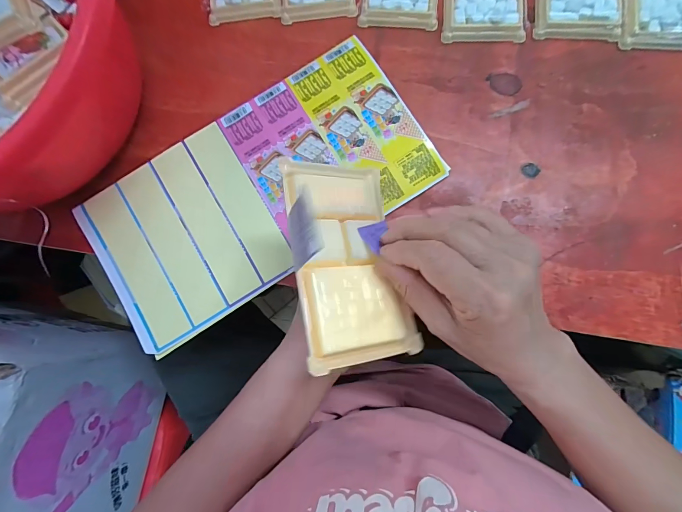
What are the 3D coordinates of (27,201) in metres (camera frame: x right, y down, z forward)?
(-0.284, -0.049, 0.297)

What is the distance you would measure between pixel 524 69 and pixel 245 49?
28.9cm

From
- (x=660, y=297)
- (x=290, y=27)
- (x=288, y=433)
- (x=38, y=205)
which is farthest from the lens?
(x=290, y=27)

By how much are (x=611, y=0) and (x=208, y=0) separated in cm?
40.1

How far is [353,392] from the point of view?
31.9 centimetres

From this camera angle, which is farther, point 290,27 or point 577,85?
point 290,27

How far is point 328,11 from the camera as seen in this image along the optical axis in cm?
34.4

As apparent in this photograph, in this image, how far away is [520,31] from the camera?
323 millimetres

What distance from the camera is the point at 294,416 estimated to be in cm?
22.9

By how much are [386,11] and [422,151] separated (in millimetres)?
154

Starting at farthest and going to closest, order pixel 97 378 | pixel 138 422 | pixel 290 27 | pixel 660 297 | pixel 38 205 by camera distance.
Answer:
pixel 138 422 → pixel 97 378 → pixel 290 27 → pixel 38 205 → pixel 660 297

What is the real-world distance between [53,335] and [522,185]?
58.7 cm

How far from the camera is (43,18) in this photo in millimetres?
258

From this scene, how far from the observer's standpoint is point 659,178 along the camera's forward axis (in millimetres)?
295

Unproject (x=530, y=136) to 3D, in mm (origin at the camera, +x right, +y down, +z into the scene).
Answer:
(181, -114, 312)

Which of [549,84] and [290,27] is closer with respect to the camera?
[549,84]

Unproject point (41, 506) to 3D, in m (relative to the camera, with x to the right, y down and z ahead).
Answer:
(-0.346, 0.289, 0.378)

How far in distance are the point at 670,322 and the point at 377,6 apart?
398 mm

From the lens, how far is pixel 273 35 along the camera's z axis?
0.353 metres

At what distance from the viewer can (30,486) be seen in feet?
1.191

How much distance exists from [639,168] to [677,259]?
8.7 cm

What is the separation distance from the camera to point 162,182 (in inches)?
12.88

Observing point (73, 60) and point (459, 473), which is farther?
point (73, 60)
